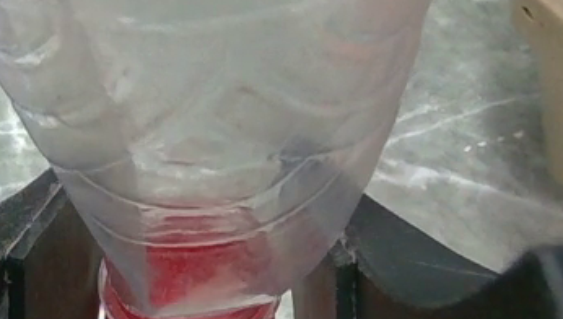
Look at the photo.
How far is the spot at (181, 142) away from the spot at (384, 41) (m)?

0.023 meters

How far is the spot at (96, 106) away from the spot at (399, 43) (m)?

0.032 meters

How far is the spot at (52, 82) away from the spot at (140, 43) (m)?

0.012 meters

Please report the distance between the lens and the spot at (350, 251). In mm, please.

90 millimeters

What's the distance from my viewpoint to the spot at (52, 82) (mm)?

67 millimeters

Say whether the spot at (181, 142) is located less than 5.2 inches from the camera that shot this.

yes

